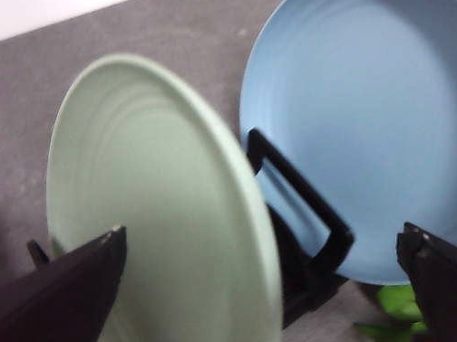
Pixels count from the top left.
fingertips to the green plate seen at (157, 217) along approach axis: 8.0 cm
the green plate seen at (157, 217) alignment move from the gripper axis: 5.7 cm left and 3.7 cm down
